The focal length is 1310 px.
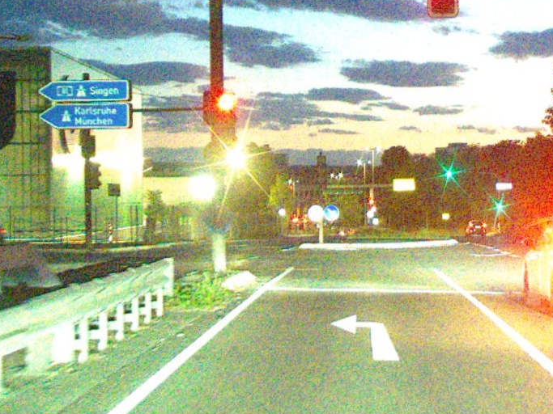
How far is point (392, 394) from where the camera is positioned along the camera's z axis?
34.5 feet

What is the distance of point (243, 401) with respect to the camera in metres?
10.3

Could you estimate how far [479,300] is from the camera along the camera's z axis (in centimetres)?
2130

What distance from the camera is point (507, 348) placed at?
14.0 metres

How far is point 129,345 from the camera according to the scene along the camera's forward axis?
14344 millimetres

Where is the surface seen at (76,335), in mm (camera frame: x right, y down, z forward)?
(-1902, 1168, 12679)

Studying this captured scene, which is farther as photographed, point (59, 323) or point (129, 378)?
point (129, 378)

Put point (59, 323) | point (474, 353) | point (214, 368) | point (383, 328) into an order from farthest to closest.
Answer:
point (383, 328) → point (474, 353) → point (214, 368) → point (59, 323)

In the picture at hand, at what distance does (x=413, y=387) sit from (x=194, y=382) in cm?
190

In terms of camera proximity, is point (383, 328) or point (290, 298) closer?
point (383, 328)

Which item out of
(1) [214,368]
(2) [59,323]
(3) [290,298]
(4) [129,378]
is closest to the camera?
(2) [59,323]

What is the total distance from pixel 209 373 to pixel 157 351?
1.94 m

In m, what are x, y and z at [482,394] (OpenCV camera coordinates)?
(1.69, 1.47, 10.62)

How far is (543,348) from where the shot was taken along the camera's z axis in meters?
14.0

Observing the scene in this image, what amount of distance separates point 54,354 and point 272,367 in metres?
2.00

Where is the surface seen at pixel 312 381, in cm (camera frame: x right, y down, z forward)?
(32, 145, 1141)

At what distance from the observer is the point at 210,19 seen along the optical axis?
27176 mm

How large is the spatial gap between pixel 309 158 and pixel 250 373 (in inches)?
1646

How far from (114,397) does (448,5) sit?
17589 mm

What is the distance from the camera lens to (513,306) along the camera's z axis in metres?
20.2

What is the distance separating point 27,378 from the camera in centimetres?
1178

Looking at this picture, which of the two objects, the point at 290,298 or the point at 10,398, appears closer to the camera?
the point at 10,398

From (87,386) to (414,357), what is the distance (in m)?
3.64
